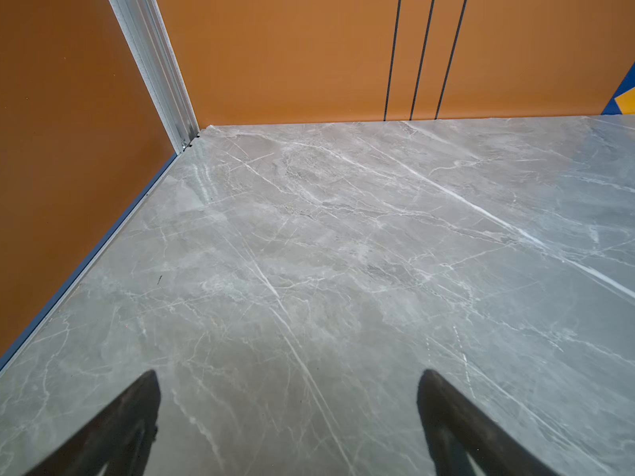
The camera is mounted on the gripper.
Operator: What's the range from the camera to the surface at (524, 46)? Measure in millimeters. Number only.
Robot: 354
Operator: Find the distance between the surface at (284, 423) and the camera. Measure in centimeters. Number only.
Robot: 15
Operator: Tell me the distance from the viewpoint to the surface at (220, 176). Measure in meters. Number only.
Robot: 0.33
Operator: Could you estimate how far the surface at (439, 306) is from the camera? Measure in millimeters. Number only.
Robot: 201
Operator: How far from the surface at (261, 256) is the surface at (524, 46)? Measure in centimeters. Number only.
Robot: 41
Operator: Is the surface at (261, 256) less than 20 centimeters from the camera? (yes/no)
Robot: No.
